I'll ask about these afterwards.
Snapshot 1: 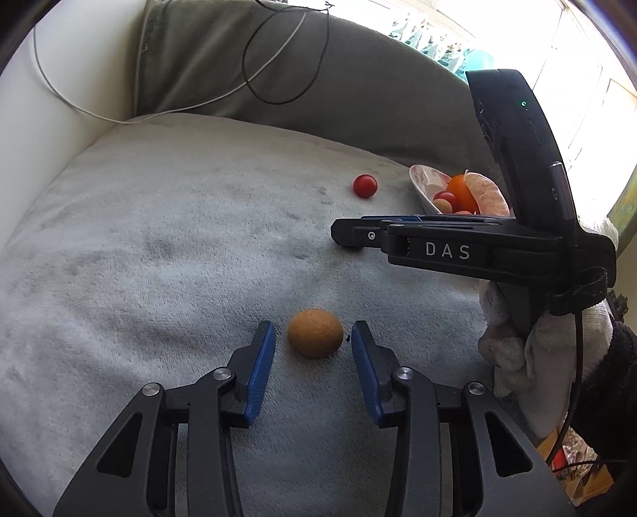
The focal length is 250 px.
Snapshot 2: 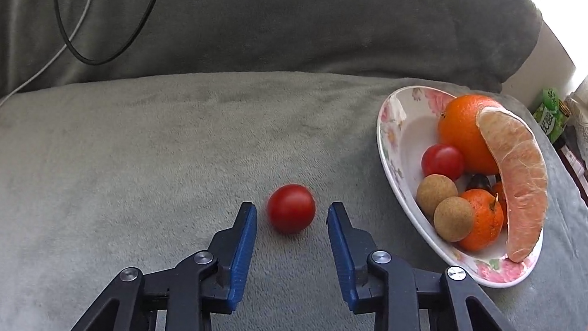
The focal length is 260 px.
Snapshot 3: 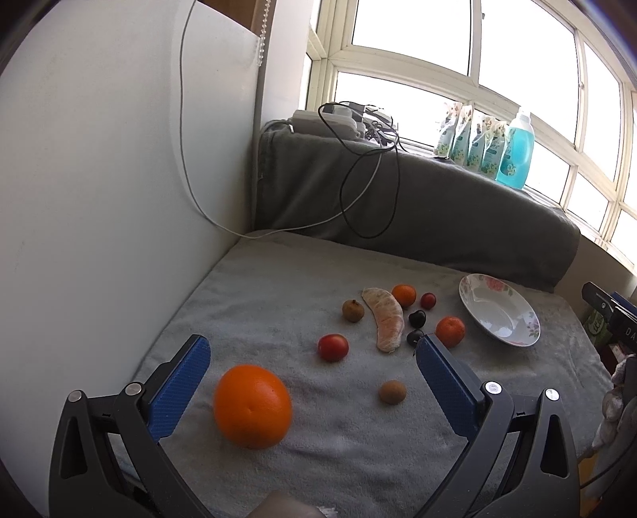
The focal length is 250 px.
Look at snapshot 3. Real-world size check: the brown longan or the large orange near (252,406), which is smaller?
the brown longan
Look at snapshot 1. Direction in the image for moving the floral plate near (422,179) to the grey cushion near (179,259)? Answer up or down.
down
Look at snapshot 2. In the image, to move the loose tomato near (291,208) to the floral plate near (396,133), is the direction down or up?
up
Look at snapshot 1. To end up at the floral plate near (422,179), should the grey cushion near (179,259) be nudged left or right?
right
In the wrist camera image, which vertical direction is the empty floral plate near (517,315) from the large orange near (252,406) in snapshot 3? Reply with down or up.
up
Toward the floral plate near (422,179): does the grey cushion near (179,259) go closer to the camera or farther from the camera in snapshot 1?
farther
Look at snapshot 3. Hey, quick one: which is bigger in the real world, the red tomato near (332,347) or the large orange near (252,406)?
the large orange
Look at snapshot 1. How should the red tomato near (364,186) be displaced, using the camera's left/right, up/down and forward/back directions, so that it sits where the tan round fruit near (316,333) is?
left: 5.0 cm, then down: 11.1 cm, then back: 12.3 cm
